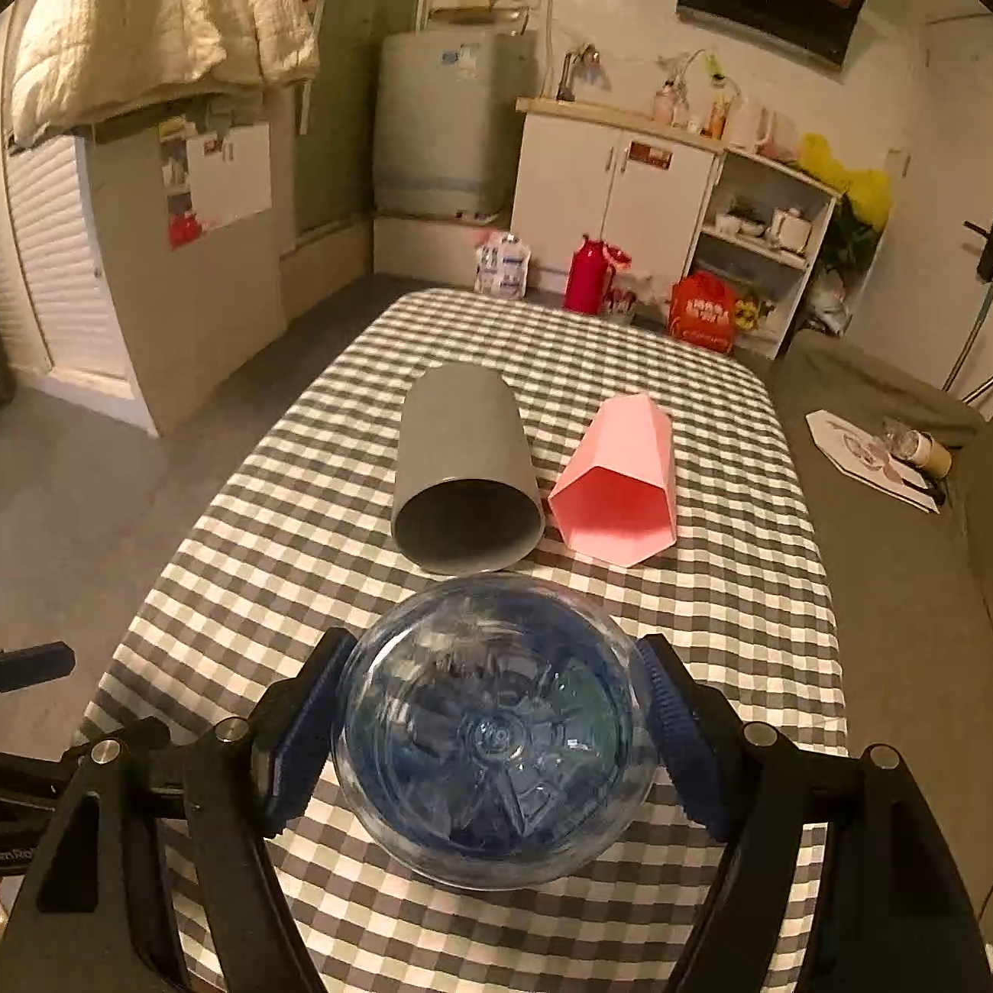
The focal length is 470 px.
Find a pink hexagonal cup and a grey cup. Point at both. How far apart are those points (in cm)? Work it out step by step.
Pink hexagonal cup: at (613, 498), depth ≈ 25.2 cm
Grey cup: at (465, 512), depth ≈ 25.9 cm
Offset in the image plane ≈ 8.1 cm
Depth offset = 25.9 - 25.2 = 0.7 cm
Distance = √(offset in the image plane² + depth offset²) = √(8.1² + 0.7²) = 8.1 cm
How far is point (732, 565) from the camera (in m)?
0.260
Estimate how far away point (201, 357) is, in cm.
105.4
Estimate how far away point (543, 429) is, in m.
0.328
